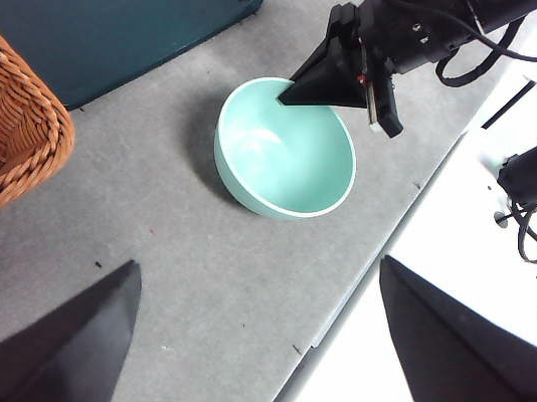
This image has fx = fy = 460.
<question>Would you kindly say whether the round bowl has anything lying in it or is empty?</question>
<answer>The bowl is empty.</answer>
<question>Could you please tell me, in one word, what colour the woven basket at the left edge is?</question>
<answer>Orange</answer>
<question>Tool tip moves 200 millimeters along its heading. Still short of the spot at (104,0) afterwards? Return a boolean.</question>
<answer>True</answer>
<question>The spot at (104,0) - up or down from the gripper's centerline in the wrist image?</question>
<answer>up</answer>
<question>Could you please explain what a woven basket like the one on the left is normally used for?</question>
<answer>It is normally used for holding or carrying things.</answer>
